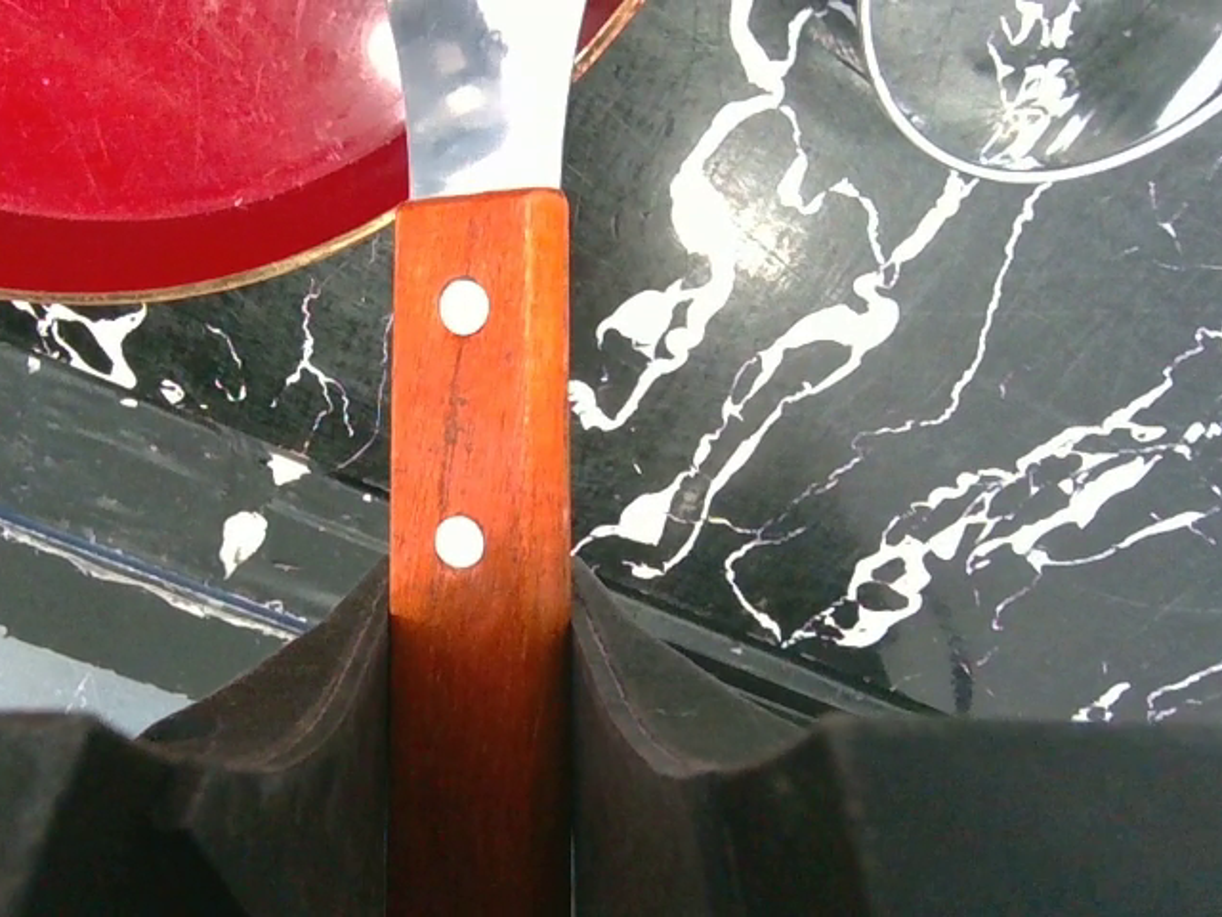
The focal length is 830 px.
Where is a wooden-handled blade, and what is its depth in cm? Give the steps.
Location: (482, 409)
Edges: (392, 553), (568, 553)
Apparent span = 568 − 392 = 176 px
True span ≈ 2.4 cm
Distance from the camera = focal length × true span ÷ apparent span = 830 × 2.4 ÷ 176 = 11.3 cm
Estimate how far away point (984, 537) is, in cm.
23.0
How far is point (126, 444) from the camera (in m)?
0.241
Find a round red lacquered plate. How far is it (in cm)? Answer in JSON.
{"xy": [77, 151], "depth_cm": 18.5}
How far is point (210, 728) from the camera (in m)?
0.074
